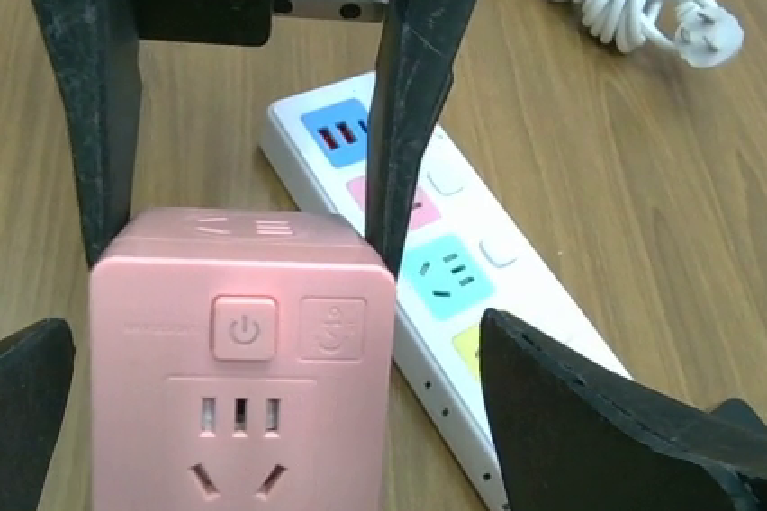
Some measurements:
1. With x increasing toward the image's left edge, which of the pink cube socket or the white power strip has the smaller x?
the white power strip
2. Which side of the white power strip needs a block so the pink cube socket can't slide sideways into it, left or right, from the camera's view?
left
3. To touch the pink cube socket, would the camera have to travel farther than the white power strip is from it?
no
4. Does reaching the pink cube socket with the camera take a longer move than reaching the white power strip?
no
